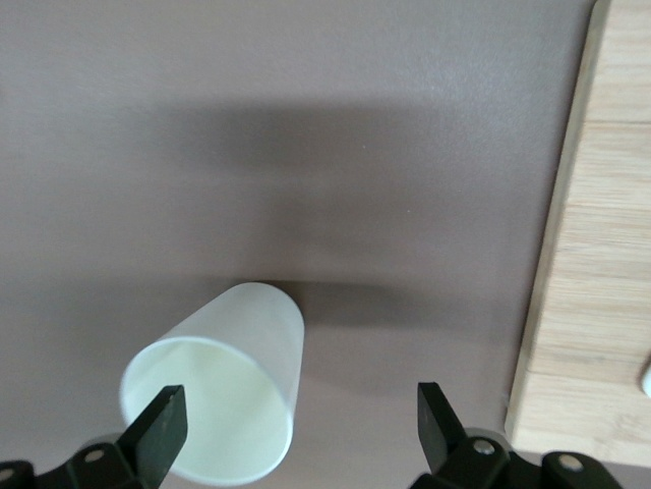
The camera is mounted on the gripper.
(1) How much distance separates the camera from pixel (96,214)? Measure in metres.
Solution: 0.231
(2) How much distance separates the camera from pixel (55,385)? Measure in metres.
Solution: 0.274
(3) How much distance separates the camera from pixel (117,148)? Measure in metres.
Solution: 0.217
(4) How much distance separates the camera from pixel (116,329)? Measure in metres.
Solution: 0.254
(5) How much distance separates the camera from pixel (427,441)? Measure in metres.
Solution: 0.132
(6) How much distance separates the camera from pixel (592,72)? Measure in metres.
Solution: 0.168
